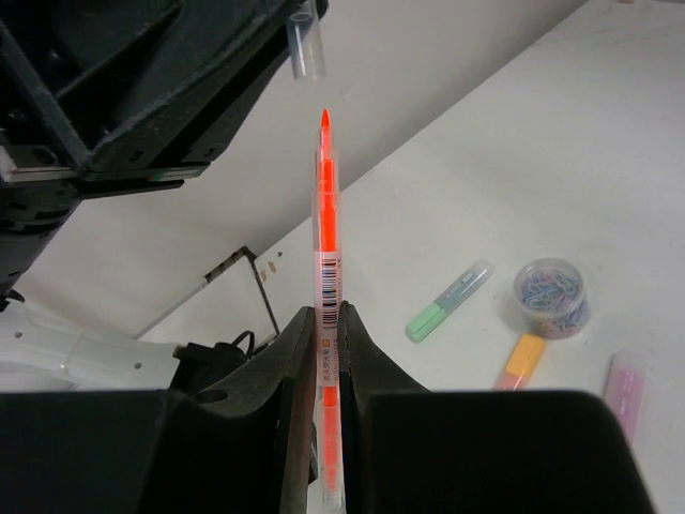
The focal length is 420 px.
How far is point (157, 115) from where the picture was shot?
4.83 inches

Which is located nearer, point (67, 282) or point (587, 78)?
point (587, 78)

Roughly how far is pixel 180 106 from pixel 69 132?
0.114ft

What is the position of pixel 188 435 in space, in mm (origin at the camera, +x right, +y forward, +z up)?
(-12, 33, -14)

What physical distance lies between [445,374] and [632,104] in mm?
396

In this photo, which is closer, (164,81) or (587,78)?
(164,81)

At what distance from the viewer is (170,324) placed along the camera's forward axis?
72.2cm

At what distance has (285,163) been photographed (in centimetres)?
67.5

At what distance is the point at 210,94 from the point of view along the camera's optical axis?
0.416ft

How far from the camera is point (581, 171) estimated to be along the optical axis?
1.594 ft

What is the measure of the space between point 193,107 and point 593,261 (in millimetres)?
418

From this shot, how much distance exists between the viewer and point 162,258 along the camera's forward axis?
2.282 feet

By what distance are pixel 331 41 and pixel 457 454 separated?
64.7cm

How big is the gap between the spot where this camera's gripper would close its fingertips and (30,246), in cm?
14.7

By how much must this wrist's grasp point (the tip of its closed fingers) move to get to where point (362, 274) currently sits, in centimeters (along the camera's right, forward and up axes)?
(2.9, 41.8, 0.0)

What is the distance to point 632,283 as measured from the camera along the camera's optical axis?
390 mm

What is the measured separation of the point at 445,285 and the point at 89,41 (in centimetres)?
42.2

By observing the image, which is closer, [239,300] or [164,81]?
[164,81]

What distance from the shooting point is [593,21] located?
0.622 metres

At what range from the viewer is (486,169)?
0.562 meters

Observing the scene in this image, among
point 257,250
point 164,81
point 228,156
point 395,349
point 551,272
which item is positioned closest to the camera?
point 164,81

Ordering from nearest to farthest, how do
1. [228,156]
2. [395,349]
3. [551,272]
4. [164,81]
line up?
[164,81] < [551,272] < [395,349] < [228,156]

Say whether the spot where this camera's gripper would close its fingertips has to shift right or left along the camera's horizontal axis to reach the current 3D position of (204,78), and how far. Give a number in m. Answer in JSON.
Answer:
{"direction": "left", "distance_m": 0.035}

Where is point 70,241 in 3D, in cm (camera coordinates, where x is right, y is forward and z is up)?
(-41.1, 62.7, 2.8)

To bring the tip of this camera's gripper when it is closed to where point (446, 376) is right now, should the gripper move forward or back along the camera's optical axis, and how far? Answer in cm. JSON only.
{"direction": "forward", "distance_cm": 28.0}

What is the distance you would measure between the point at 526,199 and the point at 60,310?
0.724 meters

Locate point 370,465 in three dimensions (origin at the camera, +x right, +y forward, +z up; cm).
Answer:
(0.2, 3.2, -1.6)
